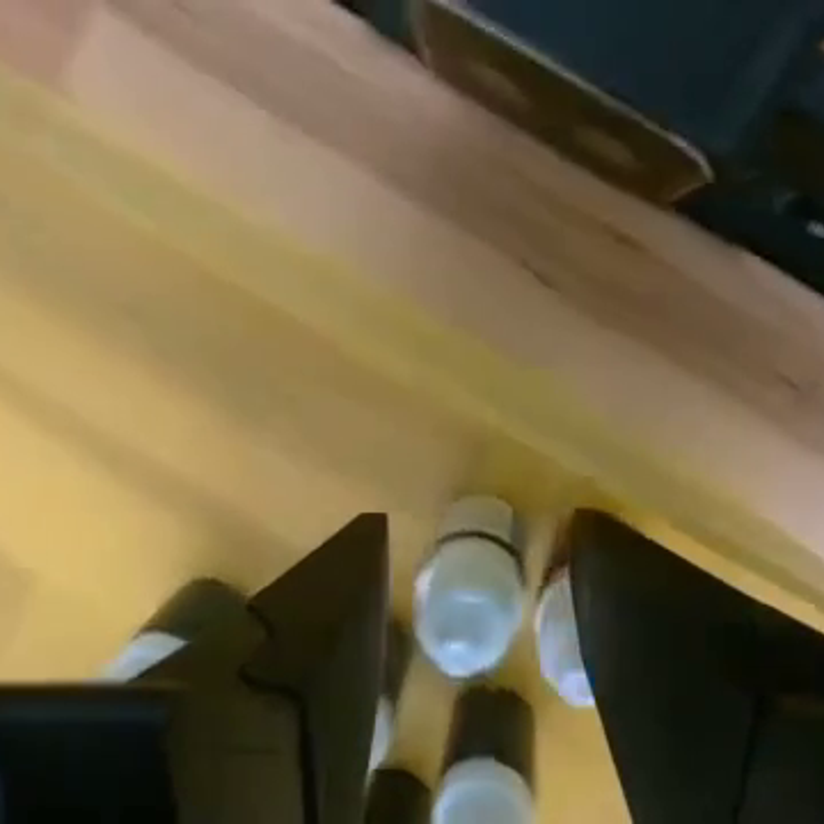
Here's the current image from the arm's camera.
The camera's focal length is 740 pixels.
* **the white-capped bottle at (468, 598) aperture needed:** 2 centimeters
